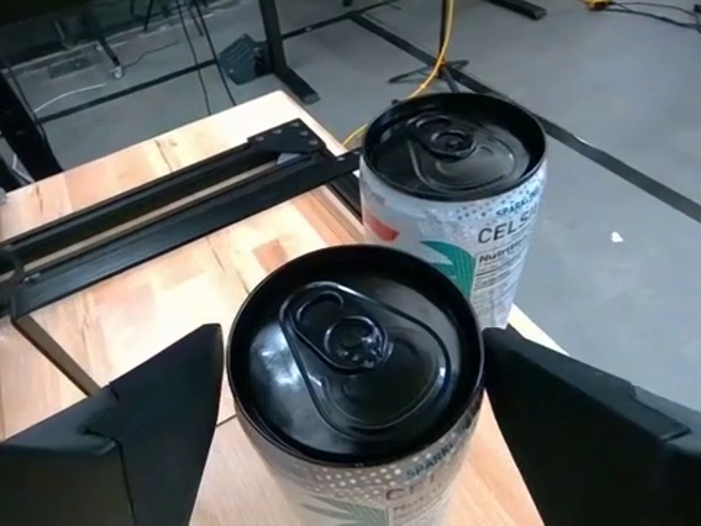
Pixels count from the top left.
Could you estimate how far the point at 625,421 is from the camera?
2.6 in
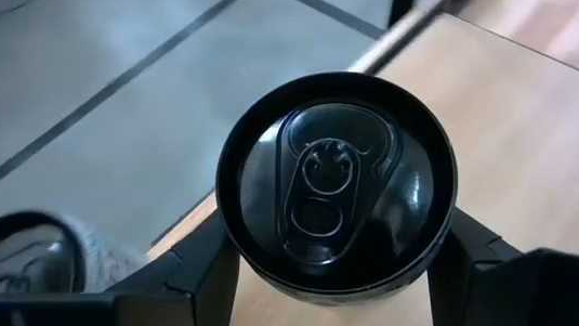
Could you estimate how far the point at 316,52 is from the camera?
62.3 in
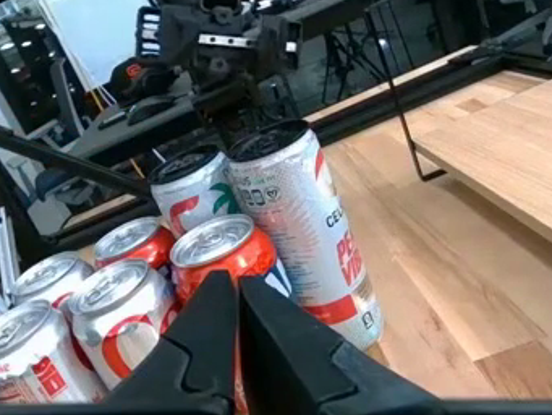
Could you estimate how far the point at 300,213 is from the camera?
12.6 in
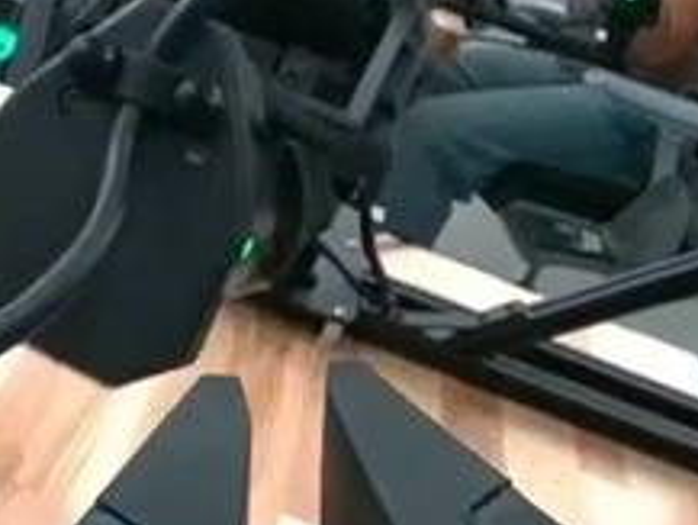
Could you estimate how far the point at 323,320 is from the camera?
28.4 in
